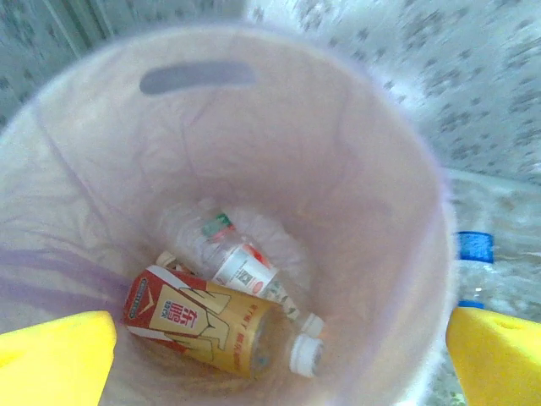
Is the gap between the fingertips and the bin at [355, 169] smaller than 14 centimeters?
no
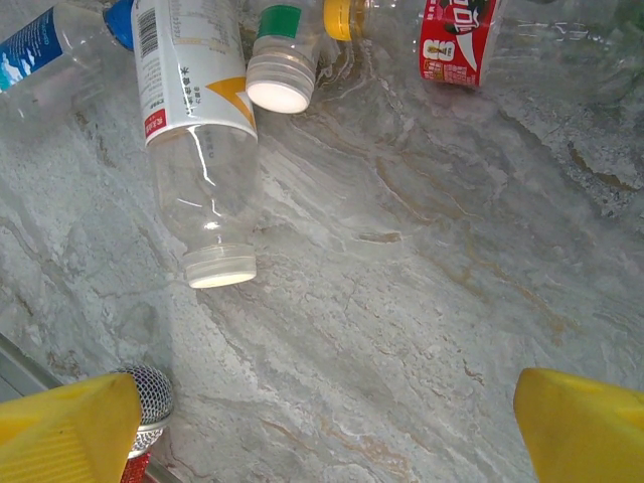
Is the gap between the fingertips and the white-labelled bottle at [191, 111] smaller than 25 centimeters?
yes
